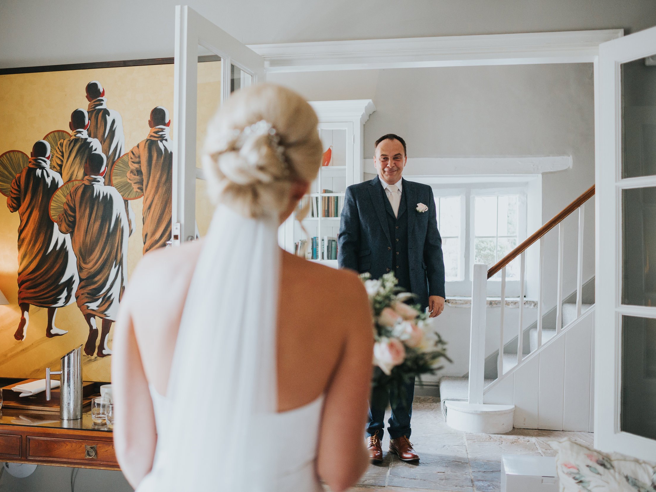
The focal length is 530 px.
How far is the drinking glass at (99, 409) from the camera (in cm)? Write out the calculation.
Edge pixels: (101, 396), (98, 424)
Real size ≈ 12.5 cm
Apparent size = √((101 - 98)² + (424 - 396)²) = 28 px
Distance from the camera = focal length × real size / apparent size = 530 × 12.5 / 28 = 236.6 cm
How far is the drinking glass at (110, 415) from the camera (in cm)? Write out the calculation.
Edge pixels: (110, 402), (110, 427)
Real size ≈ 11.3 cm
Apparent size = 427 - 402 = 25 px
Distance from the camera = focal length × real size / apparent size = 530 × 11.3 / 25 = 239.6 cm
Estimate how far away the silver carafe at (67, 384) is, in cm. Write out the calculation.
Edge pixels: (72, 349), (75, 419)
Real size ≈ 31.3 cm
Apparent size = √((75 - 72)² + (419 - 349)²) = 70 px
Distance from the camera = focal length × real size / apparent size = 530 × 31.3 / 70 = 237.0 cm
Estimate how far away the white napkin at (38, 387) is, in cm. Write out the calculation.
Edge pixels: (15, 391), (60, 381)
Real size ≈ 22.5 cm
Apparent size = √((60 - 15)² + (391 - 381)²) = 46 px
Distance from the camera = focal length × real size / apparent size = 530 × 22.5 / 46 = 259.2 cm
